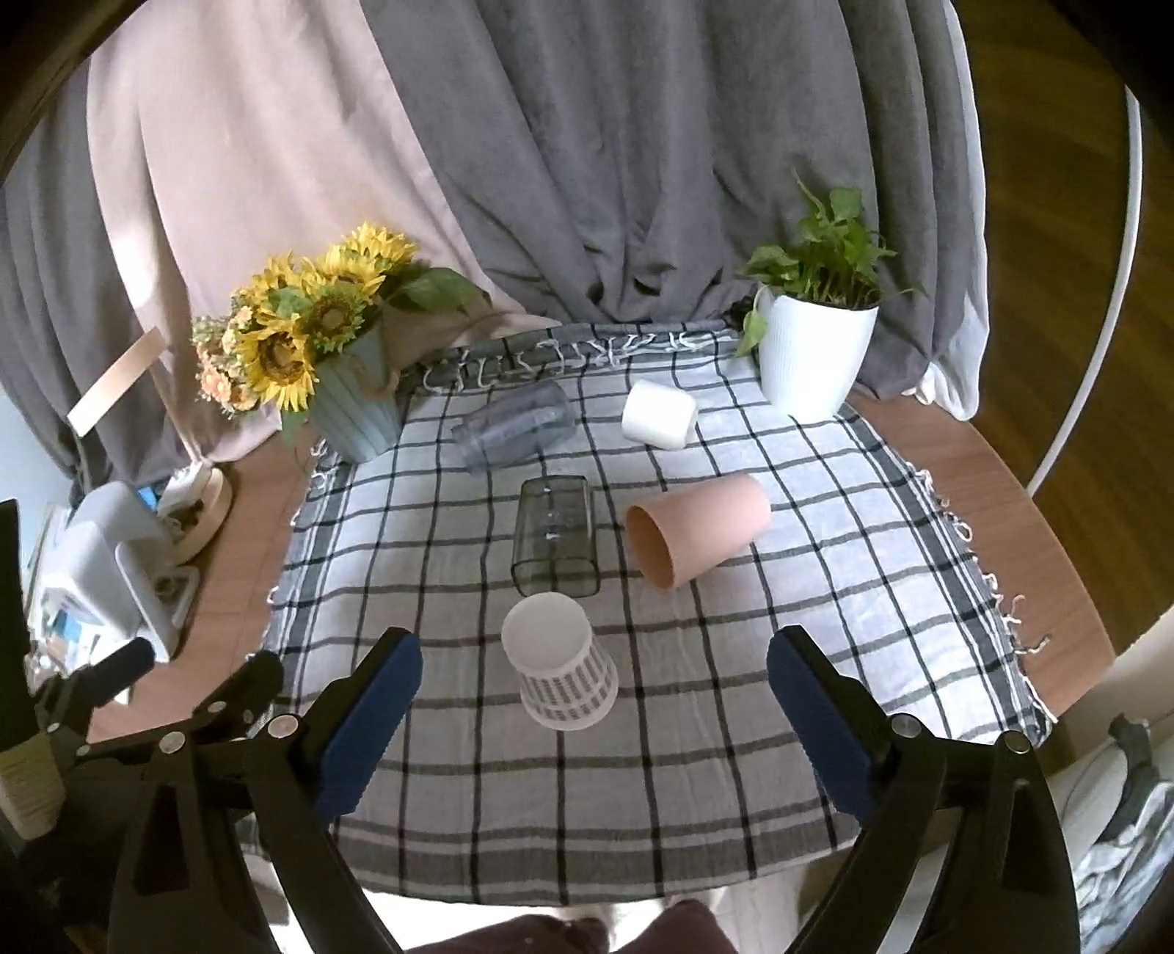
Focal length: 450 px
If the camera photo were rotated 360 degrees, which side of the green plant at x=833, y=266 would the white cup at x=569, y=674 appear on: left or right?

left

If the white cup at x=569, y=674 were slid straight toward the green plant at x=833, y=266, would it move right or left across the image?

right

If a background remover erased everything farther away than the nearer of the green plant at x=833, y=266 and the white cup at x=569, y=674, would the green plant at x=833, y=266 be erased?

yes

